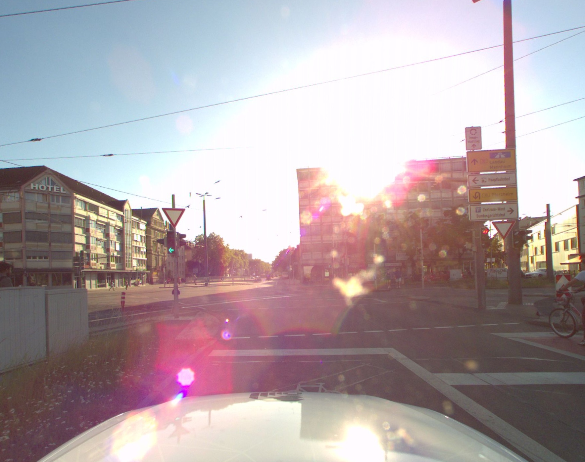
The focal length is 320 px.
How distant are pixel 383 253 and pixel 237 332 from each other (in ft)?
162

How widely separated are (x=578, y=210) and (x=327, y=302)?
61595mm

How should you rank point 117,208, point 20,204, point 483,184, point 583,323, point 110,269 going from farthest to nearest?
point 117,208 > point 110,269 > point 20,204 > point 483,184 > point 583,323

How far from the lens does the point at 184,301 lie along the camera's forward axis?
19415 millimetres

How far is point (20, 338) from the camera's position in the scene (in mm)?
4031

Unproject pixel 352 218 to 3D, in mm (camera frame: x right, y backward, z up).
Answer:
(9943, -55732, 1921)

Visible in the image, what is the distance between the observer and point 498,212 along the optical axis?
43.6 ft

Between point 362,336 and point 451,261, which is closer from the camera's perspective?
point 362,336

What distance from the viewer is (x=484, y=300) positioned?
15.9 meters

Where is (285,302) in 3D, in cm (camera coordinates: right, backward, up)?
(-39, -1669, -377)

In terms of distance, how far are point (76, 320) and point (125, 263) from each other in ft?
235

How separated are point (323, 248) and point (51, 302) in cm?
5154

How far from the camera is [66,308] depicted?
4.81 metres

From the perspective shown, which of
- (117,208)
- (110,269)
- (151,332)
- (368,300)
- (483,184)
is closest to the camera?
(151,332)

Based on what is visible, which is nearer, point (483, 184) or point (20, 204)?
point (483, 184)

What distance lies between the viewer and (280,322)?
32.1 feet

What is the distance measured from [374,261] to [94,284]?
50736 mm

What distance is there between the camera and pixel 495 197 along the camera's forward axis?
13338 millimetres

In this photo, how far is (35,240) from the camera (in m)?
48.0

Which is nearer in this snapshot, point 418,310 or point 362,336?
point 362,336

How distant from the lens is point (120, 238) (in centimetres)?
6839

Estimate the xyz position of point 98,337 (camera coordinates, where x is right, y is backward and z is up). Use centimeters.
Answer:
(-302, -465, -162)

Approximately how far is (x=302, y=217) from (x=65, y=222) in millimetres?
39374
